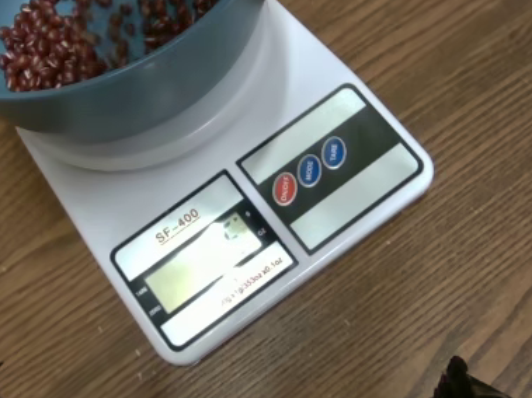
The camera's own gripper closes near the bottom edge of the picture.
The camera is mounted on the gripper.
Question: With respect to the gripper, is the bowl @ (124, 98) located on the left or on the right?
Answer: left

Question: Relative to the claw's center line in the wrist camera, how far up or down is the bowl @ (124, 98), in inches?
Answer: up 1.8 inches

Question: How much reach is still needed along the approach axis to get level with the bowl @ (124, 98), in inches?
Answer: 3.5 inches

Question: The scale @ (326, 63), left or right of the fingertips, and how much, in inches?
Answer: right 2.0 inches

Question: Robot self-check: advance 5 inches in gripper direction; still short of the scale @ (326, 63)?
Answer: yes

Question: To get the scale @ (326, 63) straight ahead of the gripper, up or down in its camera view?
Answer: up

